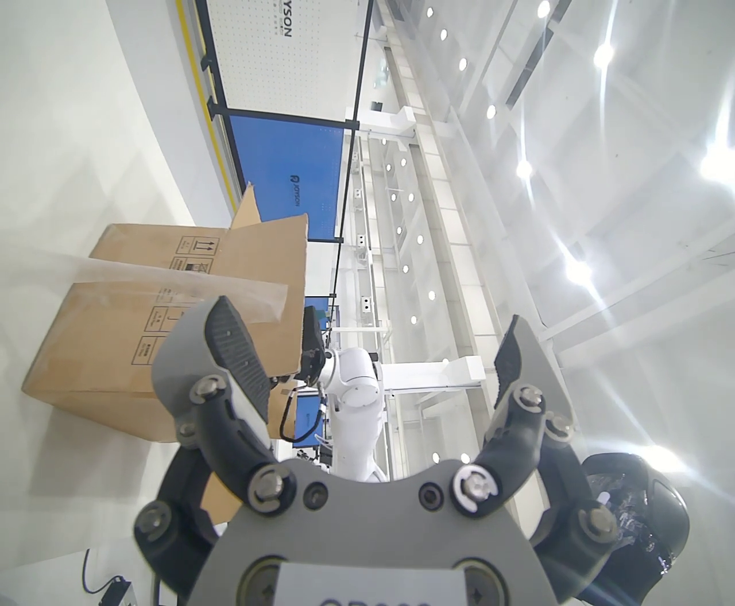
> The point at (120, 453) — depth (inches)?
15.0 inches.
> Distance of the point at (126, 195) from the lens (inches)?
15.3 inches.
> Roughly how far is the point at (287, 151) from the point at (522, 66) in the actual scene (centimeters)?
409.9 centimeters.
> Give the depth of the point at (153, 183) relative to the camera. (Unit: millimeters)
456 millimeters.
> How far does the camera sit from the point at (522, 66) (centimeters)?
397.7 centimeters.
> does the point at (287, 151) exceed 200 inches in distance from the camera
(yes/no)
No.
